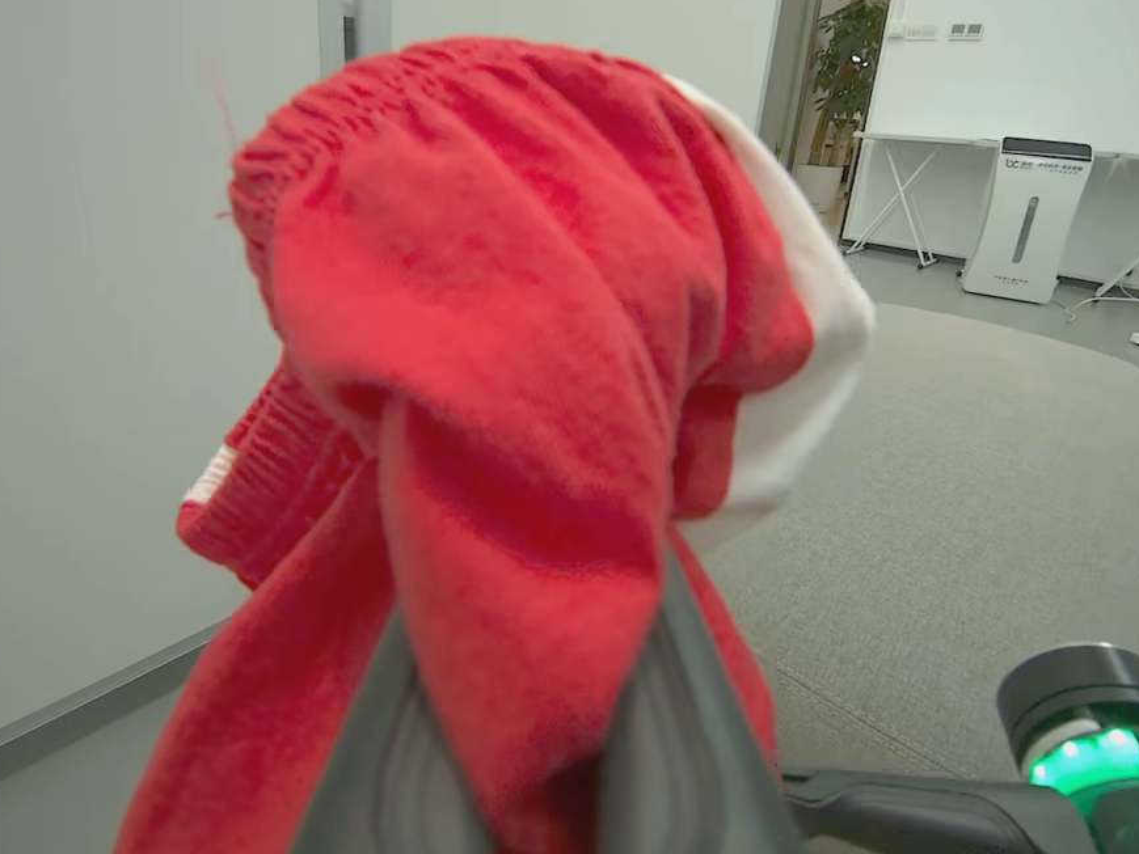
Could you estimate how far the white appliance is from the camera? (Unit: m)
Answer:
2.44 m
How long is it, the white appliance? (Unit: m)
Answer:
0.63 m
